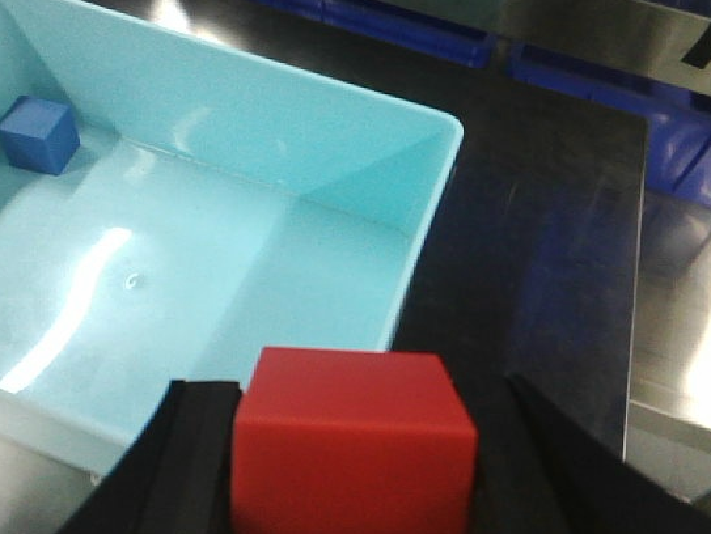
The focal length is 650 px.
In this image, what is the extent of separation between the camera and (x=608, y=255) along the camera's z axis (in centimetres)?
45.9

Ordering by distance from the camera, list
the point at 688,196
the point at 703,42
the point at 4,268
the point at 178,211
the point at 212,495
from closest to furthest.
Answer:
the point at 212,495
the point at 4,268
the point at 178,211
the point at 703,42
the point at 688,196

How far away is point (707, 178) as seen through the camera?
40.52 inches

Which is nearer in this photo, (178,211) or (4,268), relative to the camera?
(4,268)

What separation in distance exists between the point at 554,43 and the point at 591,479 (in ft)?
1.606

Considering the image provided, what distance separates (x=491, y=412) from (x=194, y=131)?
1.235 ft

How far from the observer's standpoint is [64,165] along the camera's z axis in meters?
0.442

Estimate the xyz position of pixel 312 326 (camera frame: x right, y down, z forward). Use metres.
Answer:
(-0.026, 0.036, 0.395)

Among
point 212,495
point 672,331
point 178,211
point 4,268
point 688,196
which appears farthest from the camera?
point 688,196

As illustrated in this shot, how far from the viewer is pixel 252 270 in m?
0.413

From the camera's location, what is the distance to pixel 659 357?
2.927ft

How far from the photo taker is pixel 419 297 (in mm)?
417

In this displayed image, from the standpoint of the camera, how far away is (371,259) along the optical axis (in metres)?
0.430

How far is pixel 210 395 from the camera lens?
107 mm

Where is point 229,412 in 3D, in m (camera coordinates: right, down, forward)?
(-0.020, 0.023, 0.103)

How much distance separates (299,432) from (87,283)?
338mm

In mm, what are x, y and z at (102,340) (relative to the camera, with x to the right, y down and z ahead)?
(-145, 42, 371)

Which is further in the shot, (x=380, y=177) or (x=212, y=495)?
(x=380, y=177)

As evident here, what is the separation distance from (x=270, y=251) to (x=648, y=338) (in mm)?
679

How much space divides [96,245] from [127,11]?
261mm

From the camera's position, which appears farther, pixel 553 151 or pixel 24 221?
pixel 553 151

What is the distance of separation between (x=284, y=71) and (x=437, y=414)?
0.316 meters

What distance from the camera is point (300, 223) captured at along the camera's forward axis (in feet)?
1.440
